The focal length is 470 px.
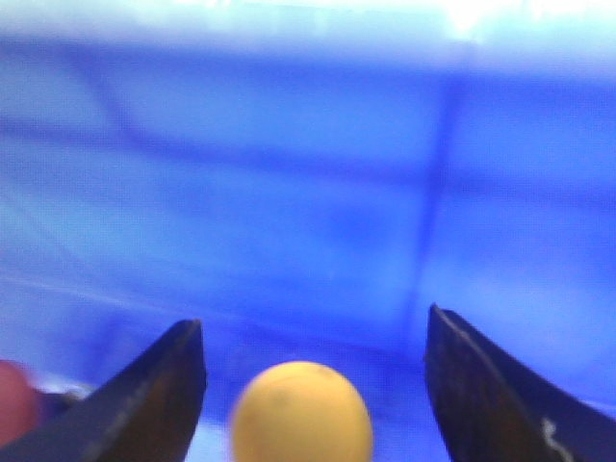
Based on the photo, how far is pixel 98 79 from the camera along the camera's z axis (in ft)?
0.397

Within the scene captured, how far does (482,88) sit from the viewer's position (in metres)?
0.097

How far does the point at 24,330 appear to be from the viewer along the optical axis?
9.54 inches

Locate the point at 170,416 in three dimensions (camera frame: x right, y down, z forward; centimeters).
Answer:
(-2.6, 3.8, 9.2)

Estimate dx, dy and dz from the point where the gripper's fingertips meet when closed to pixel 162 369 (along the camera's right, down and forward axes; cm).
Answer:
(-2.9, -0.4, -2.8)

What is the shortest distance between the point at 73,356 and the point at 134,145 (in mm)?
147

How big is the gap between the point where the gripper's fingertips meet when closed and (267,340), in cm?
11.4

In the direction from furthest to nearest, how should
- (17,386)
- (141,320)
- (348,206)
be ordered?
(141,320), (17,386), (348,206)

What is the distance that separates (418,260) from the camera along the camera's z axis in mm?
148

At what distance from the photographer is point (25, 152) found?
0.153 m

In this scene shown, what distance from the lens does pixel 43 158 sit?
0.152 metres

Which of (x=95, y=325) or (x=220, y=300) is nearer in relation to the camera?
(x=220, y=300)

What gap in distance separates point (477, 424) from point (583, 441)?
0.083 ft

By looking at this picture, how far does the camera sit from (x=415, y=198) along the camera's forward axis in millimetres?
124

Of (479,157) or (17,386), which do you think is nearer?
(479,157)

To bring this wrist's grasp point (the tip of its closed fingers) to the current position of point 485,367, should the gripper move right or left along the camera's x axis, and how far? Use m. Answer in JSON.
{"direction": "right", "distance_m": 0.029}

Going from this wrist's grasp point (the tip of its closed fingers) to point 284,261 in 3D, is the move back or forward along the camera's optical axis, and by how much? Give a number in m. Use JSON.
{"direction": "forward", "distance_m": 0.053}

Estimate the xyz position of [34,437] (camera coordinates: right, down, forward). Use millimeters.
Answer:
(-39, 31, 68)

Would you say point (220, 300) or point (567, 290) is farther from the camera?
point (220, 300)

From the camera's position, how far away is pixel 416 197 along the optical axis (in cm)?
12.3

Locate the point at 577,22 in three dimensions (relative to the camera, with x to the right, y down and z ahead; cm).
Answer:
(5.2, -3.7, 9.0)

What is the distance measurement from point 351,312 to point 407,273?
0.142 feet

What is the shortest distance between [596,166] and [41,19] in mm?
132

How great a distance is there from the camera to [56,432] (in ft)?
0.228

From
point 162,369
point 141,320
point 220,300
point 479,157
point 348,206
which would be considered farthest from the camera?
point 141,320

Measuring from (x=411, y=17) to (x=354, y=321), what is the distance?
0.438 ft

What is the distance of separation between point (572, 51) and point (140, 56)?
0.093 m
